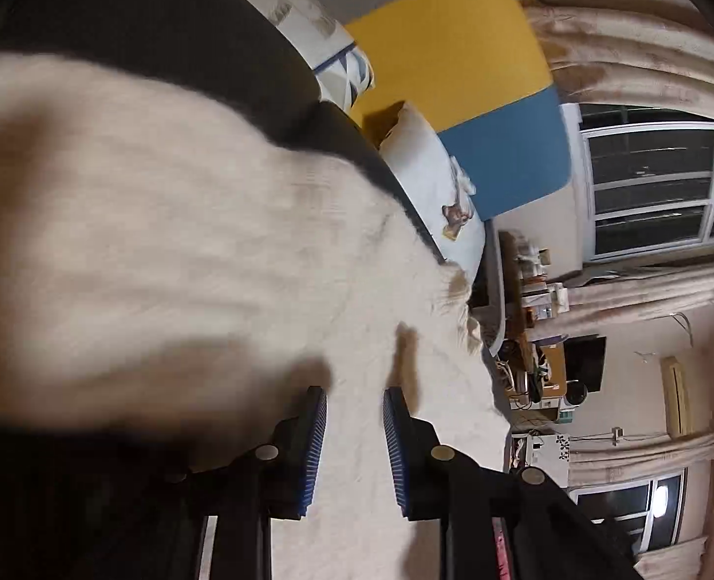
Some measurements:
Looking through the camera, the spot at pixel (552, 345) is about 1942 mm away.
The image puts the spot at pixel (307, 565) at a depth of 81 mm.
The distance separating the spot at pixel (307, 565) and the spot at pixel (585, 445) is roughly 3214 mm.
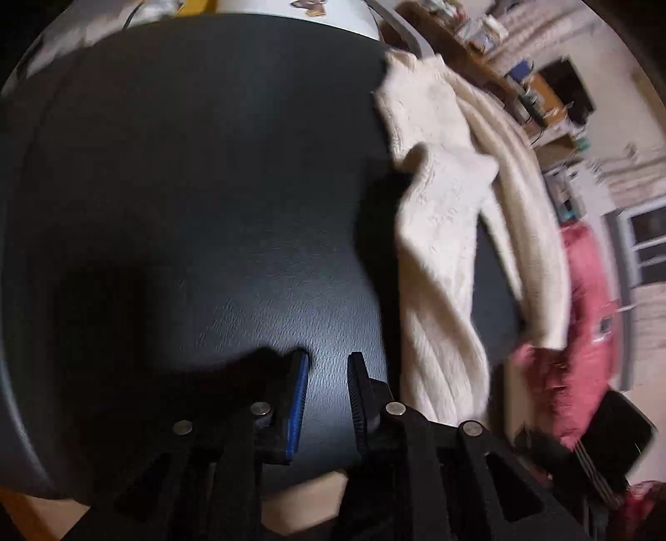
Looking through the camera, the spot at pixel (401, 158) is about 163 mm away.
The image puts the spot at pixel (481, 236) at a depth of 201 mm.
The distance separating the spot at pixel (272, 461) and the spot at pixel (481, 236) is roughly 233 mm.
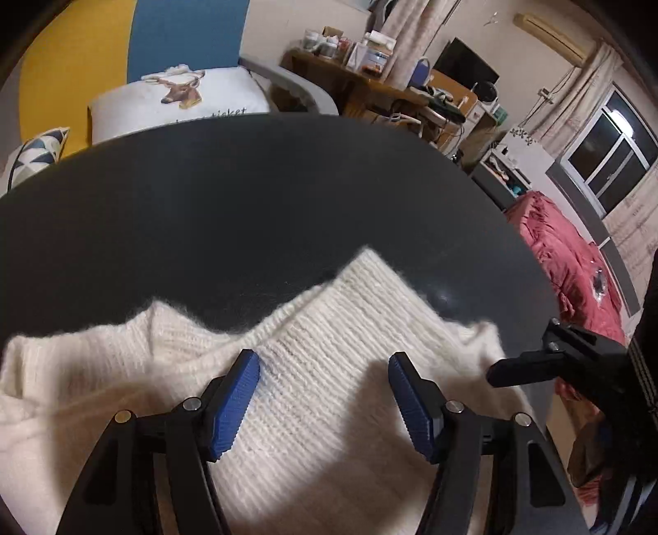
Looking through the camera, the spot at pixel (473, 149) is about 2007 mm away.
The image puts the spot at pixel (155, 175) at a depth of 190 mm.
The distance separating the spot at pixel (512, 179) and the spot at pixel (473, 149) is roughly 514 mm.
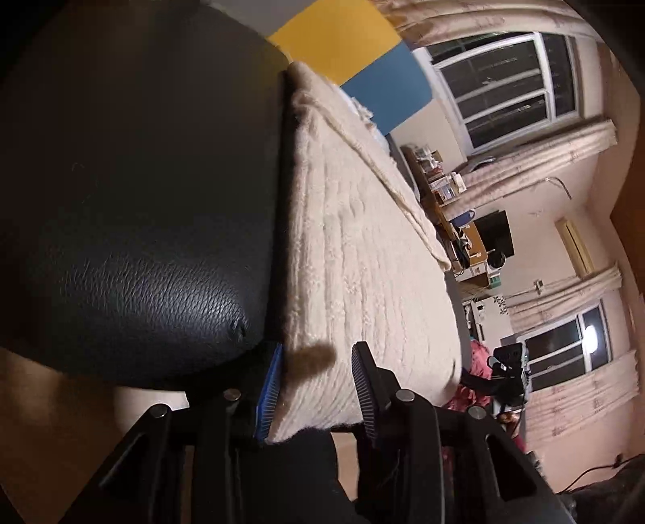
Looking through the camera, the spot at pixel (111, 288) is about 68 mm away.
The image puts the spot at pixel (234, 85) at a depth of 167 mm.
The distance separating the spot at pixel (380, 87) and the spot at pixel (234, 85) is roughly 1030 mm.
